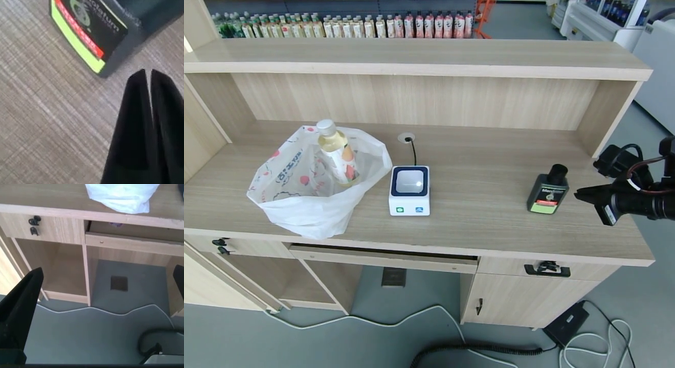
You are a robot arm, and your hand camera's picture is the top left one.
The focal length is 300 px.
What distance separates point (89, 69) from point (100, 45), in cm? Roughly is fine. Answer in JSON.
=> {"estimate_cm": 5}
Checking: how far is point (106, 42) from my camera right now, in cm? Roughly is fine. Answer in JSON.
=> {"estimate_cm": 14}
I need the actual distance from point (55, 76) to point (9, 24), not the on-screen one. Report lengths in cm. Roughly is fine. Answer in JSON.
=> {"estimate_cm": 4}
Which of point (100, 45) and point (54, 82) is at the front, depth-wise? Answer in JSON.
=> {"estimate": "point (100, 45)"}
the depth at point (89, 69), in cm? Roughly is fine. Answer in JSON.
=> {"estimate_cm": 20}
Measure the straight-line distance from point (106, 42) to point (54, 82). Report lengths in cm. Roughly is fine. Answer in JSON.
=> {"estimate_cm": 7}
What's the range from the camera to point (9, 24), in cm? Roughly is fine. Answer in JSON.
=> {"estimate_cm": 20}
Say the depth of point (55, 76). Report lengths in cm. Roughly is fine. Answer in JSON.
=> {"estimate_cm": 20}
